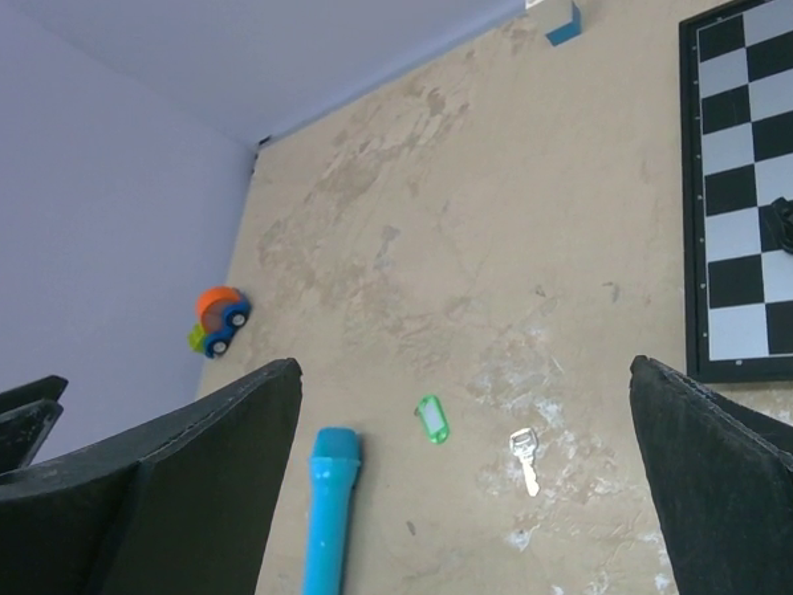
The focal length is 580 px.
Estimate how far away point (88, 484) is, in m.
0.07
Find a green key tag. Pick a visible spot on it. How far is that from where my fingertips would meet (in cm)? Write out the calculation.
Where the fingertips would meet: at (458, 404), depth ~ 14.8 cm
Green key tag: at (428, 410), depth ~ 54.1 cm
Ahead = object depth - fingertip depth = 54.1 - 14.8 = 39.3 cm
Right of the fingertips ~ -3.2 cm
Down from the fingertips ~ 7.5 cm
Straight-line distance = sqrt(ahead**2 + right**2 + down**2) = sqrt(39.3**2 + (-3.2)**2 + 7.5**2) = 40.1 cm
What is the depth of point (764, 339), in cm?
36.5
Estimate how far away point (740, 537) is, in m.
0.09
